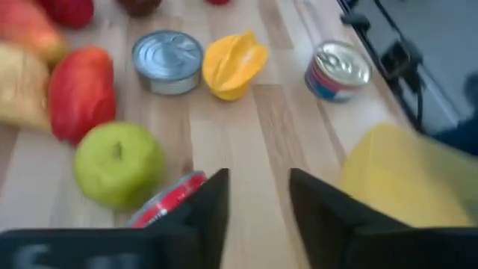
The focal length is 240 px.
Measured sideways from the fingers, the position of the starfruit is 2 centimetres to the left.
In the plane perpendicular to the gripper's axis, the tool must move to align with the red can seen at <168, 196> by 6 centimetres to the left and 4 centimetres down.
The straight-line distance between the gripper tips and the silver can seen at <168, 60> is 23 centimetres.
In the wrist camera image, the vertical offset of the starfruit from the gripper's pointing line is 4 centimetres up.
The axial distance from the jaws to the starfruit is 20 centimetres.
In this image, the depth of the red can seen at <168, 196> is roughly 16 centimetres.
